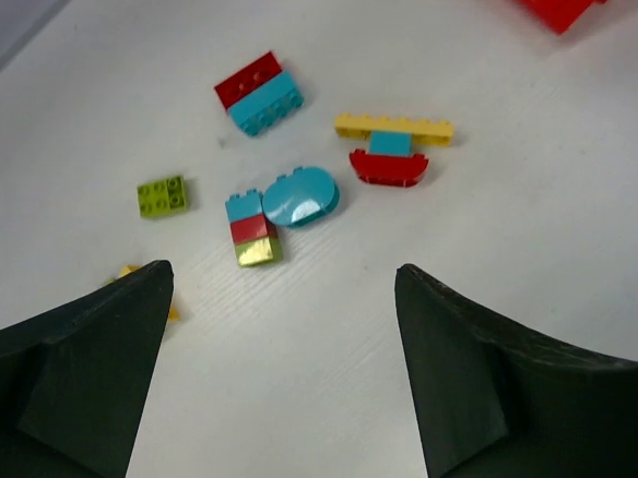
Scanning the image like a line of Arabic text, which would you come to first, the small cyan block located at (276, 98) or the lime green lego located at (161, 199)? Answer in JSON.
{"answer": "the small cyan block"}
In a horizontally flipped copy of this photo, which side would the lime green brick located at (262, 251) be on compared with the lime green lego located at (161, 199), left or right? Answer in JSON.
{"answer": "left"}
